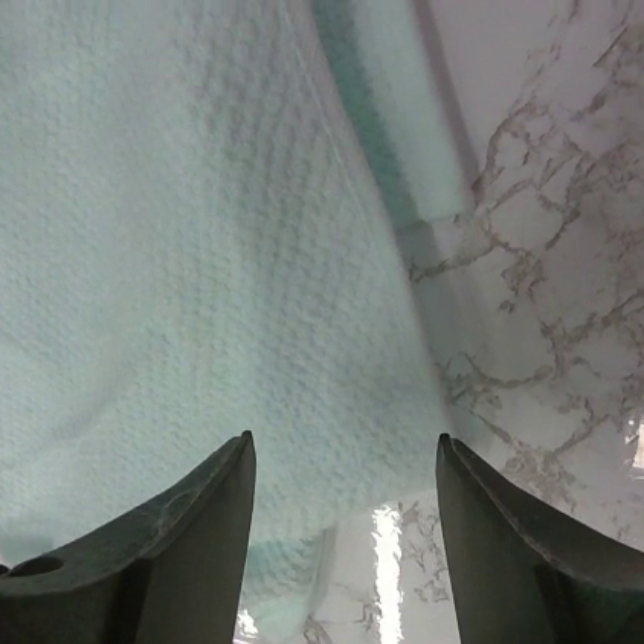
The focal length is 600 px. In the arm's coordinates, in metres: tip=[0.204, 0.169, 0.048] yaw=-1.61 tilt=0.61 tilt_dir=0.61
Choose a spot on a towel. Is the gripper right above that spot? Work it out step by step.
Towel: at (179, 273)
Spot straight below the gripper: (380, 406)
Offset right in the picture ≈ -0.061 m
Offset up in the picture ≈ 0.035 m
Picture right, in the arm's axes = (cos(yaw), sin(yaw)) = (cos(-1.61), sin(-1.61)) = (-0.039, -0.999)
Picture up, in the arm's axes = (-sin(yaw), cos(yaw)) = (0.999, -0.039)
Move = offset right × picture right + offset up × picture up = -0.061 × (-0.039, -0.999) + 0.035 × (0.999, -0.039) = (0.037, 0.060) m
Target = tip + move = (0.204, 0.169) + (0.037, 0.060) = (0.241, 0.229) m
Length of the move = √(0.037² + 0.060²) = 0.070 m
Lined up (within 0.02 m)? 0.070 ≥ 0.02, so no
